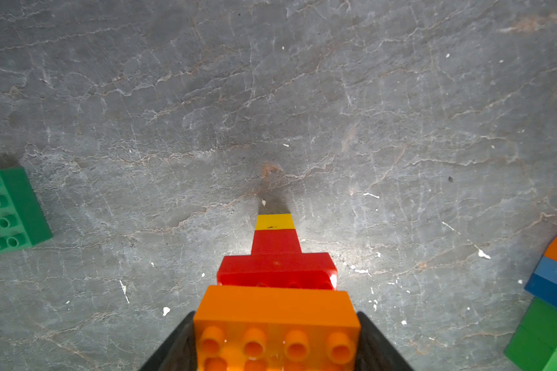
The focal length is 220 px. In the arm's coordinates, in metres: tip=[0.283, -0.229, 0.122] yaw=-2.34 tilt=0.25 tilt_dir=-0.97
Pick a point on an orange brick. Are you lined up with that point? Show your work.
Orange brick: at (276, 303)
Spot straight below the gripper: (276, 319)
Offset right in the image ≈ 0.000 m
Offset up in the image ≈ 0.011 m
Image right, in the arm's axes = (cos(yaw), sin(yaw)) = (cos(-2.34), sin(-2.34)) = (-0.696, -0.718)
Image up, in the arm's axes = (-sin(yaw), cos(yaw)) = (0.718, -0.696)
Move = offset right × image right + offset up × image up = 0.000 × (-0.696, -0.718) + 0.011 × (0.718, -0.696) = (0.008, -0.008) m
Target = tip + move = (0.283, -0.229) + (0.008, -0.008) = (0.291, -0.237) m
Distance to move = √(0.008² + (-0.008)²) = 0.011 m
Lined up (within 0.02 m)? 0.011 < 0.02, so yes
